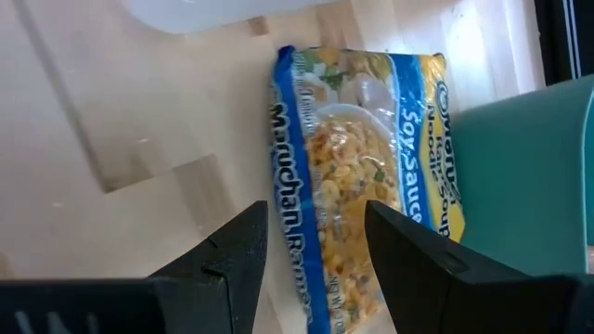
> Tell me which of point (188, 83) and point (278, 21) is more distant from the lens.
Point (278, 21).
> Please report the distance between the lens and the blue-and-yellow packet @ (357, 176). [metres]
Maybe 0.127 m.
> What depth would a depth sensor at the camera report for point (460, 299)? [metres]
Somewhere near 0.057 m.
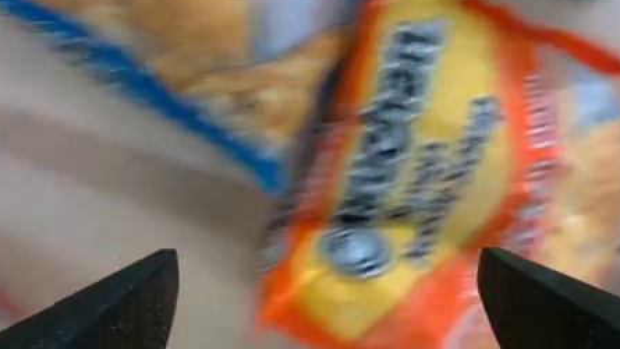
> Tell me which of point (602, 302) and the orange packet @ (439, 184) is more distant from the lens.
The orange packet @ (439, 184).
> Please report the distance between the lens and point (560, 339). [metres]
Maybe 0.080 m.
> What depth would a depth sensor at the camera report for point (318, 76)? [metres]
Somewhere near 0.139 m.
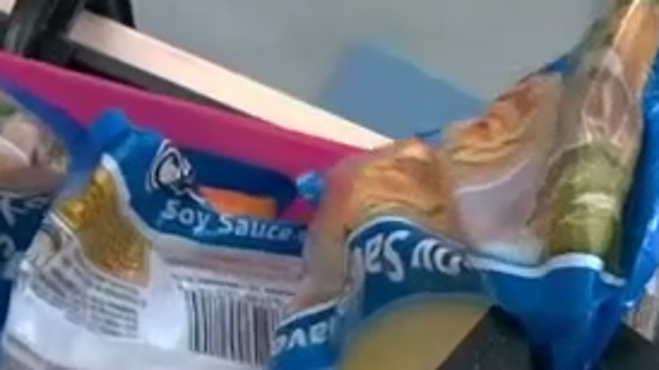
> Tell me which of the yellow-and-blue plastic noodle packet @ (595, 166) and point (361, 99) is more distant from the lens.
Point (361, 99).
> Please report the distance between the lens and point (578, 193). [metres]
Maybe 0.089 m.
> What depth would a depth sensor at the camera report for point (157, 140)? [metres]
Somewhere near 0.200 m.
